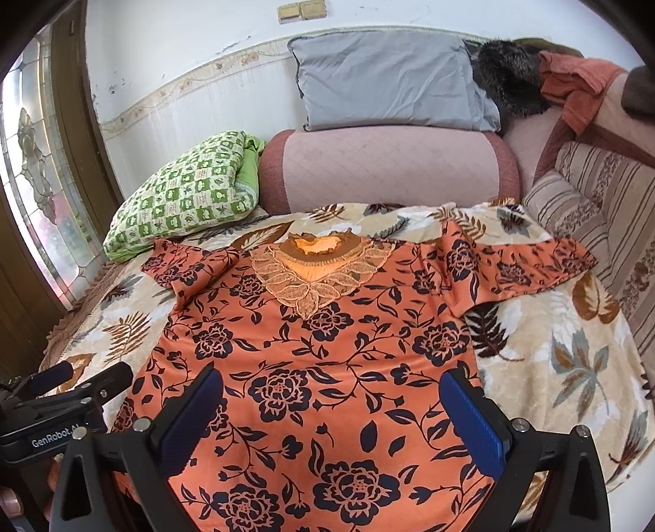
the spot at pixel (304, 407) further than 60 cm from cam
A: Yes B: No
Answer: B
checking depth order, the spot at pixel (120, 261) or the spot at pixel (154, 321) nearer the camera?
A: the spot at pixel (120, 261) B: the spot at pixel (154, 321)
Answer: B
Of the two, the spot at pixel (461, 460) and the spot at pixel (443, 296), which is closest to the camera?
A: the spot at pixel (461, 460) B: the spot at pixel (443, 296)
Answer: A
please estimate depth for the spot at pixel (227, 144)
A: 70.8 cm B: 38.2 cm
Answer: A
Say the depth of the spot at pixel (261, 479).
A: 19.2 cm B: 5.7 cm C: 10.5 cm D: 3.1 cm
Answer: A
Please determine how far apart the spot at pixel (154, 321) and the spot at pixel (261, 479) are.
A: 9.1 cm B: 23.1 cm C: 14.5 cm D: 36.9 cm
Answer: D
What is the true 3D distance from the spot at pixel (304, 407) to the spot at pixel (120, 261)?
A: 36.3 cm B: 76.3 cm
Answer: B
Estimate the distance that separates the spot at pixel (443, 296) and the spot at pixel (227, 144).
A: 73.1 cm B: 34.3 cm C: 50.1 cm
Answer: A
